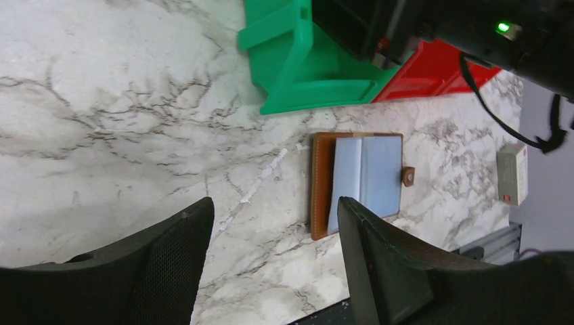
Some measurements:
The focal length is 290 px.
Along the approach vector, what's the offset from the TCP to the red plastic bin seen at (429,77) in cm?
19.3
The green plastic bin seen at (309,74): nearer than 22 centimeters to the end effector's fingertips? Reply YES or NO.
YES.
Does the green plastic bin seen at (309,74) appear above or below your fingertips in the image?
Above.
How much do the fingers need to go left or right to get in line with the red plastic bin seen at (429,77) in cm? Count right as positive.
16.0
